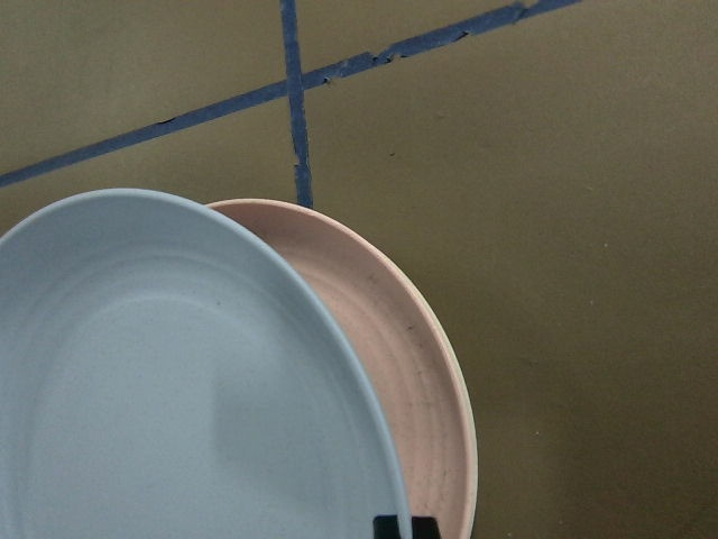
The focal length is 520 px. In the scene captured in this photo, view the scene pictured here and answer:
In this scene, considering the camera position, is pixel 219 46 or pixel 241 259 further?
pixel 219 46

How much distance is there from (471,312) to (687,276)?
3.53 inches

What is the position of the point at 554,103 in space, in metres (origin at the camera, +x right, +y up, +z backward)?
(0.090, 0.076, -0.240)

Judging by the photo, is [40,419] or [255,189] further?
[255,189]

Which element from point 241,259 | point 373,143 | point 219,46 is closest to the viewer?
point 241,259

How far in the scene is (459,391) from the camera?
209 millimetres

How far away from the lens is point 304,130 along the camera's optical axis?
292 millimetres

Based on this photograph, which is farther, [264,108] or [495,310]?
[264,108]

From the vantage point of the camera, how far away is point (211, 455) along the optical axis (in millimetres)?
190

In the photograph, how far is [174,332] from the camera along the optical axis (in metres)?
0.194

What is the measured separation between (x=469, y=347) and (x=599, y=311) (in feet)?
0.192

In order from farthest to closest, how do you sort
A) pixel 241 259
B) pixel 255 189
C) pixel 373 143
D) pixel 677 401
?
1. pixel 255 189
2. pixel 373 143
3. pixel 677 401
4. pixel 241 259

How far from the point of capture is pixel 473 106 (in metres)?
0.255

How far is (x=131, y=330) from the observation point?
0.659ft

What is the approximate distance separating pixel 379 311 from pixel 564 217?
0.307 ft

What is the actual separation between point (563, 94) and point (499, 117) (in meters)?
0.030

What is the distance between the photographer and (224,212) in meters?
0.262

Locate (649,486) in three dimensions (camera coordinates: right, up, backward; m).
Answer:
(0.117, -0.089, -0.210)

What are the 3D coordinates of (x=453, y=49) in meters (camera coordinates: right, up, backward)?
(0.047, 0.110, -0.262)

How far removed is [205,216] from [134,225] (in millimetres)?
30

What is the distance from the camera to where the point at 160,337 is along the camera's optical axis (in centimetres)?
19.6

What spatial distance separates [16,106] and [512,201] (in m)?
0.383

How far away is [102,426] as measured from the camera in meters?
0.208
